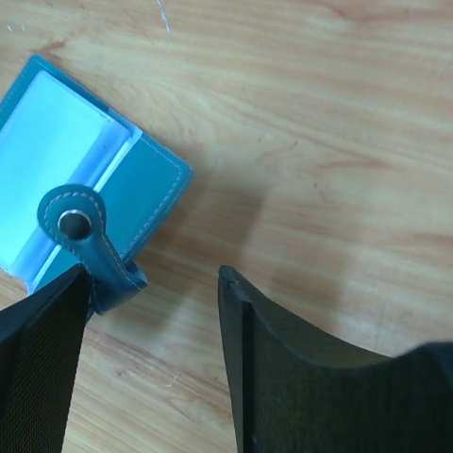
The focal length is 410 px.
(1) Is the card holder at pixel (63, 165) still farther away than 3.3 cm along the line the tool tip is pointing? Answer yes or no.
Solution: Yes
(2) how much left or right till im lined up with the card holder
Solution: 4.7 cm left
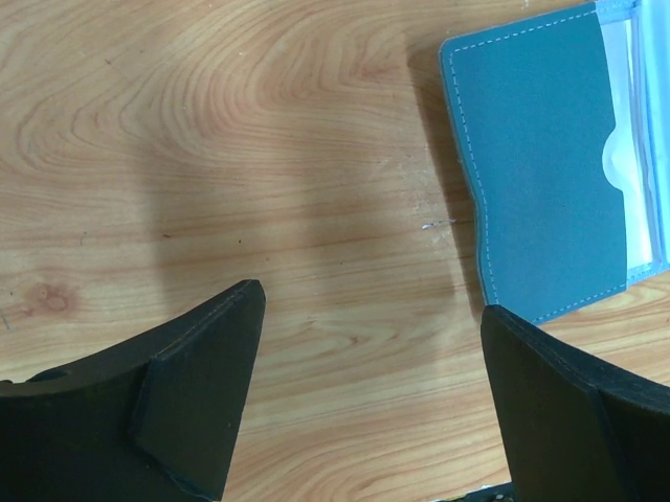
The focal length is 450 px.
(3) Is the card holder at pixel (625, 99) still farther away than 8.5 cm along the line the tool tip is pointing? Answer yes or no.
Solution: No
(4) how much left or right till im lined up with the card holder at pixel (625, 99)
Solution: 8.9 cm right
